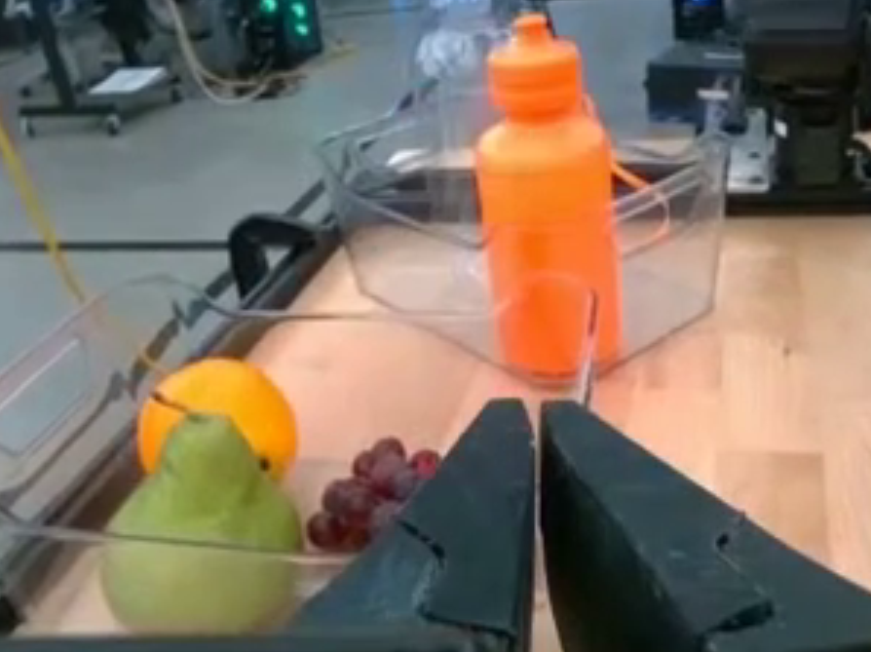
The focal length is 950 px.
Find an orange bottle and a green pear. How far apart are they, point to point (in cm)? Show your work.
Orange bottle: pixel (542, 150), depth ≈ 47.8 cm
Green pear: pixel (179, 589), depth ≈ 34.5 cm
Gap across the image ≈ 22.9 cm
Depth gap = 47.8 - 34.5 = 13.3 cm
Total distance = √(gap across the image² + depth gap²) = √(22.9² + 13.3²) = 26.5 cm
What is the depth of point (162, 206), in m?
3.282
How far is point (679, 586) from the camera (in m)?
0.065
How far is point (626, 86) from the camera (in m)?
3.260
